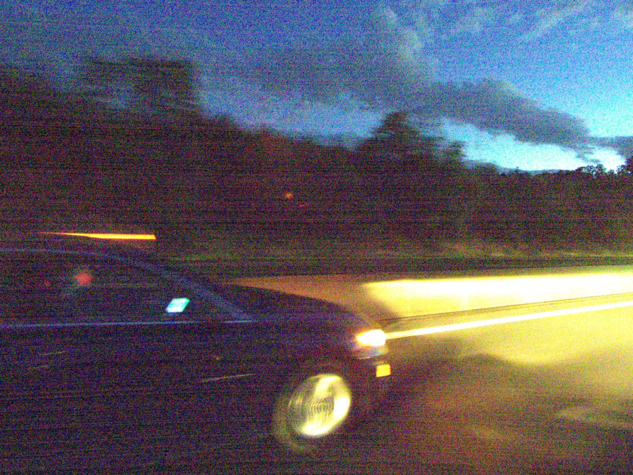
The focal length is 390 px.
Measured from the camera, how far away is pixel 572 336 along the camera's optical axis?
6.15 metres

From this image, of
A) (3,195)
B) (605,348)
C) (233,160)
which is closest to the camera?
(605,348)

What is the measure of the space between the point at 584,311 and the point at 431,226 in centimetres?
3146

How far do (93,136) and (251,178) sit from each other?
1081 cm

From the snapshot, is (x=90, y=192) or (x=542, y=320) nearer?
(x=542, y=320)

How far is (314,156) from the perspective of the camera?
37.5 m

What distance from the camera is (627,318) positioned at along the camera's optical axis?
304 inches

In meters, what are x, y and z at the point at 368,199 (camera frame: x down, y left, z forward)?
(-3.36, -4.78, 35.93)

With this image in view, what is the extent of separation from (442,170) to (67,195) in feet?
109

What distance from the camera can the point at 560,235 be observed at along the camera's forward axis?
53.1 meters

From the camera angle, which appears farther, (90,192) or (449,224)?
(449,224)

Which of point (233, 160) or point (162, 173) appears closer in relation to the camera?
point (162, 173)

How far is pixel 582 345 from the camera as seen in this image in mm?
5607

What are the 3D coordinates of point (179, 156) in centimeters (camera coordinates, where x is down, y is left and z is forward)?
(-630, 1110, 3174)

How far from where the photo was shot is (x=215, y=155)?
33425 mm

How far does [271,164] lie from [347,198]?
7628mm

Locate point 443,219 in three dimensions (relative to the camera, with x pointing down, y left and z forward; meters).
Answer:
(-1.79, -13.41, 40.88)

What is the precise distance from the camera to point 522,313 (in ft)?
26.2

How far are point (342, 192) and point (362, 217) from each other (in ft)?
9.49

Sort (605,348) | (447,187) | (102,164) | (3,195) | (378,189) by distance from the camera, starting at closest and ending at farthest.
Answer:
(605,348) < (3,195) < (102,164) < (447,187) < (378,189)

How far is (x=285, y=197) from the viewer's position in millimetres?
31579

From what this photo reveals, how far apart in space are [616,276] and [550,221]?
45.8 metres

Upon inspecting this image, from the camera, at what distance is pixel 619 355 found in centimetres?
528
